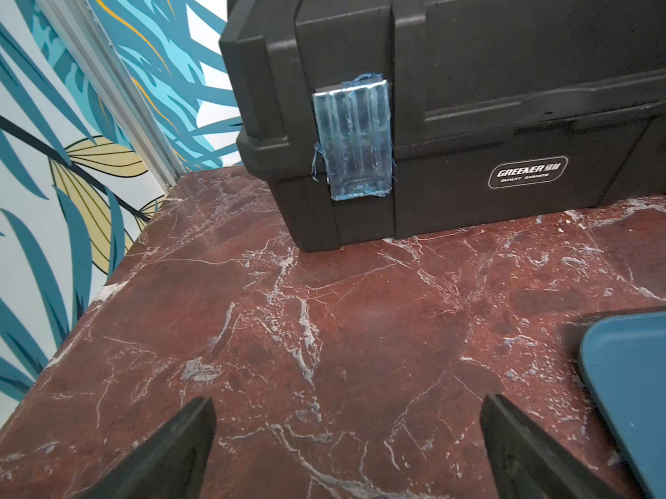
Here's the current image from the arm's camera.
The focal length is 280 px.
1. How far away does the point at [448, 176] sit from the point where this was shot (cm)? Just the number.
20.9
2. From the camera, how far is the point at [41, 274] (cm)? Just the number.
29.9
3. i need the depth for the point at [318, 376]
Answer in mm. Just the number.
195
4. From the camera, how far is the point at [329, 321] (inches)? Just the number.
8.7
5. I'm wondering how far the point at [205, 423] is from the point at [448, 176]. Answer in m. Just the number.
0.203
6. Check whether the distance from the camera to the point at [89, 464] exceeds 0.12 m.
Yes.
